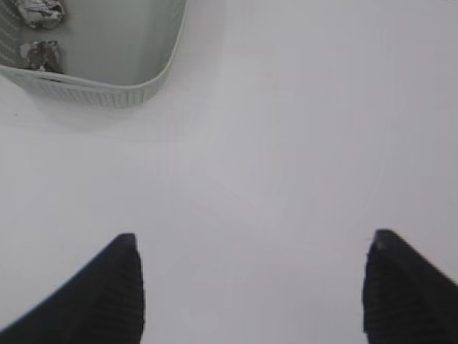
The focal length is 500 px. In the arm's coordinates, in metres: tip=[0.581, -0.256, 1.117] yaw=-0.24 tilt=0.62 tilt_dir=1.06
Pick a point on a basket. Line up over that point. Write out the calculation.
Basket: at (81, 88)
Going straight down, the gripper lands at: (173, 232)
Gap right in the image ~ -0.075 m
Gap up in the image ~ 0.107 m
Image right, in the arm's axes = (cos(yaw), sin(yaw)) = (cos(-0.24), sin(-0.24)) = (0.971, -0.238)
Image up, in the arm's axes = (-sin(yaw), cos(yaw)) = (0.238, 0.971)
Move = gap right * image right + gap up * image up = -0.075 * (0.971, -0.238) + 0.107 * (0.238, 0.971) = (-0.047, 0.122) m
Goal = tip + move = (0.581, -0.256) + (-0.047, 0.122) = (0.534, -0.134) m
Distance to move = sqrt((-0.047)**2 + 0.122**2) = 0.131 m
Already lined up (within 0.02 m)? 0.131 >= 0.02, so no
